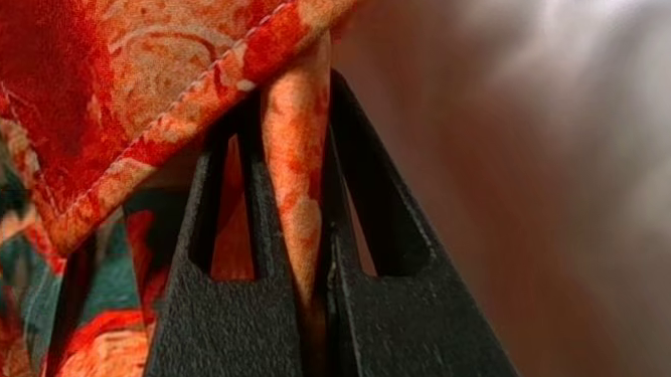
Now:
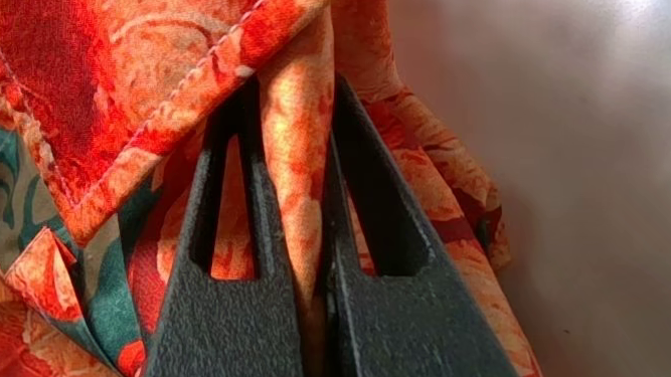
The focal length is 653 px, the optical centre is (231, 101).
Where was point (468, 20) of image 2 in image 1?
[402, 173]
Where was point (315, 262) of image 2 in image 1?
on the gripper
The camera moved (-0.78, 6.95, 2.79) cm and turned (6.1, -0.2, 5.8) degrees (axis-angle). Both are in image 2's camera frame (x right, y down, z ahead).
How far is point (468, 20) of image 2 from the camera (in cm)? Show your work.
In image 1: (402, 173)
Lens distortion: small
Corrected for the turn = (402, 173) rotated by (-6.1, 0.2, -5.8) degrees = (417, 226)
Shift in y = 226 - 20 = 206 px
Pixels from centre = 226 - 101 = 125 px
Depth = (focal length * move down - pixels from centre * move ahead) / shift = (653 * 6.95 - 125 * 2.79) / 206 = (4538.35 - 348.75) / 206 = 4189.6 / 206 = 20.3 cm
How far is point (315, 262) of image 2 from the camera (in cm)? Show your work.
In image 1: it moves with the camera, so can't triangulate
Estimated depth ~ 8.5 cm
